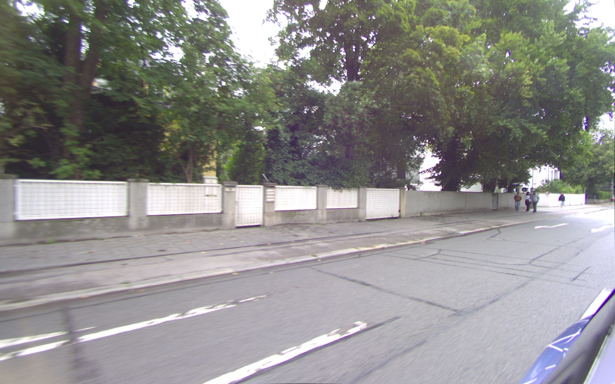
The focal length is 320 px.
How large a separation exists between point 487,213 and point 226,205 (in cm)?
1841

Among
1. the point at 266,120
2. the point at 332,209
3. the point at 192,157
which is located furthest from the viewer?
the point at 332,209

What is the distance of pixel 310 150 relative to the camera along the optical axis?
13.7 m

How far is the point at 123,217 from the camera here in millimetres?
8540

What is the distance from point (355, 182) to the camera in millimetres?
14558

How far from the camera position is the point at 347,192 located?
570 inches

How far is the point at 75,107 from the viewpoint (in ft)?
28.6

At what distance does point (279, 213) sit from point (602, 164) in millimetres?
70052

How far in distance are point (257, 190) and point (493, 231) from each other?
1006cm

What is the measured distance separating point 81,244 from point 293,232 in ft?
18.7

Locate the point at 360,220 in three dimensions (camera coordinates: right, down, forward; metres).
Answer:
(2.63, 1.42, 14.74)

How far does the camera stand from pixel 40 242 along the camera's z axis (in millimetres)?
7421

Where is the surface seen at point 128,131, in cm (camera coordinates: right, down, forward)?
(-503, -158, 917)

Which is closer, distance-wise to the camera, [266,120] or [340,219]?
[266,120]

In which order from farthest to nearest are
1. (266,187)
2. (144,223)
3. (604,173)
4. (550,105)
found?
(604,173) > (550,105) > (266,187) > (144,223)

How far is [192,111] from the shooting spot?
27.3ft

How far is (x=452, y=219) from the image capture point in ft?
55.8

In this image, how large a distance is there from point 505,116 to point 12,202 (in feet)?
68.2

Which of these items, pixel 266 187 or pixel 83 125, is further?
pixel 266 187

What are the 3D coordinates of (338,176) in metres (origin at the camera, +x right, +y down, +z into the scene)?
(1.58, -0.51, 14.18)

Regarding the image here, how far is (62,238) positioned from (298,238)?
5967 mm

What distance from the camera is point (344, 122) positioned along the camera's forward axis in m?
12.3
